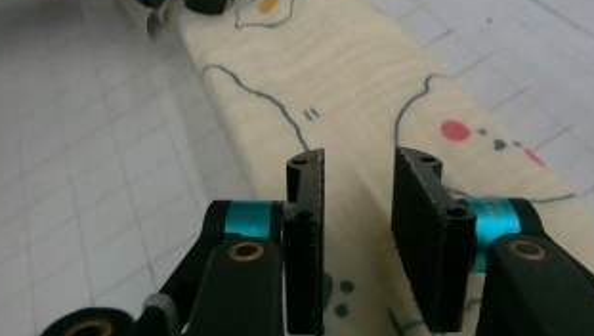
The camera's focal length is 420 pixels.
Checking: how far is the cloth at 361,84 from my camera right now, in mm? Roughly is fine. 126 millimeters
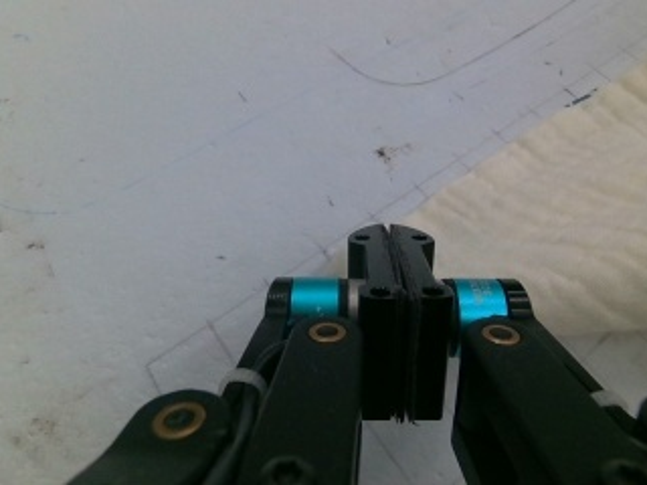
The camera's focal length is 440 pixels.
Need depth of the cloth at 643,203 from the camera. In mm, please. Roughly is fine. 113 millimeters
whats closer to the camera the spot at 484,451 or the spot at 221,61 the spot at 484,451
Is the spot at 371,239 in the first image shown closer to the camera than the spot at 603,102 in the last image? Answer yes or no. yes
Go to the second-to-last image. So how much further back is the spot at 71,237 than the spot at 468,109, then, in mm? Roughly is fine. 63 millimeters
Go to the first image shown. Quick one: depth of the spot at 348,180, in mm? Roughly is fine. 107 millimeters
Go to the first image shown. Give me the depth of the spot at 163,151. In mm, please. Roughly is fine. 175 millimeters
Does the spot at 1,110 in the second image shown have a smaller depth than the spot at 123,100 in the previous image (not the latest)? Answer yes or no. yes
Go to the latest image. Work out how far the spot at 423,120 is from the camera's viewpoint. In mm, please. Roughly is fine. 160 millimeters
